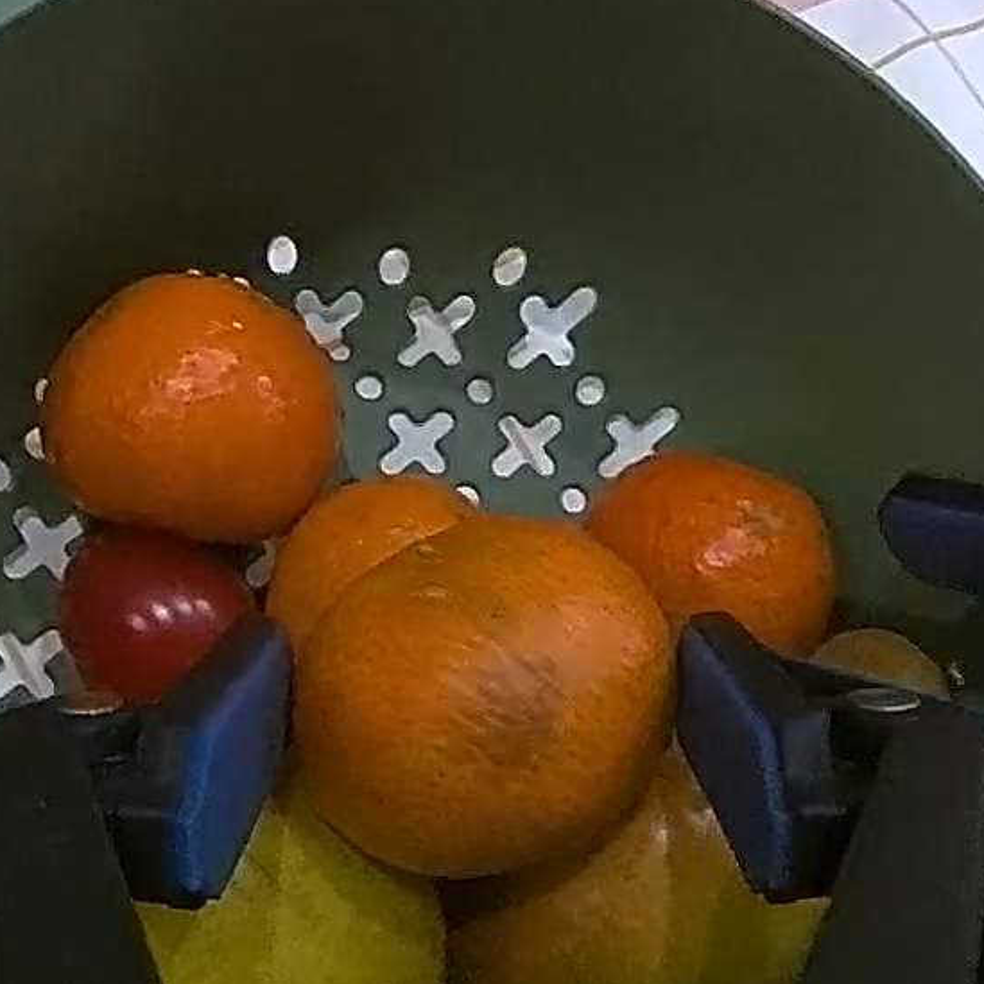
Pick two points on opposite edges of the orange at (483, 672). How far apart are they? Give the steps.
Real size ≈ 4.0 cm
Edges: (483, 515), (483, 875)
Size in the image = 875 - 515 = 360 px
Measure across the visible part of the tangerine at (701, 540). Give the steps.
Real size ≈ 4.1 cm
Edges: (591, 509), (834, 579)
Size in the image = √((834 - 591)² + (579 - 509)²) = 253 px
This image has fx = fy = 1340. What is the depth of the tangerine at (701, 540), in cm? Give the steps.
Depth = focal length · real size / size in the image = 1340 · 4.1 / 253 = 21.7 cm
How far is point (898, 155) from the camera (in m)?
0.19
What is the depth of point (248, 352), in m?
0.19
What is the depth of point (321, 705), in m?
0.14
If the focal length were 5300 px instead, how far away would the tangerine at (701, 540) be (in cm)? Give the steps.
Depth = focal length · real size / size in the image = 5300 · 4.1 / 253 = 85.9 cm
